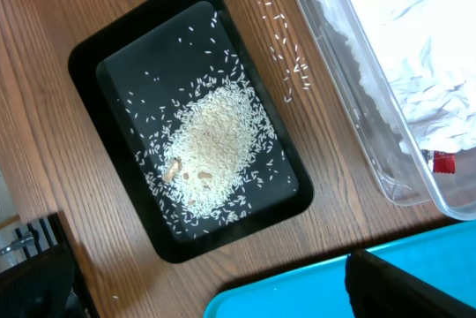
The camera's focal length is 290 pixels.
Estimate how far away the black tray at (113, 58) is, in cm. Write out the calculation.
Real size ≈ 19.8 cm
Edge pixels: (113, 161), (263, 87)
Size in the image = √((263 - 113)² + (161 - 87)²) = 167 px
Depth = focal length · real size / size in the image = 290 · 19.8 / 167 = 34.4 cm
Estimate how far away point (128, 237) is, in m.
0.369
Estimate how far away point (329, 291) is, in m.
0.330
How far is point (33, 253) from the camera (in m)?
0.376
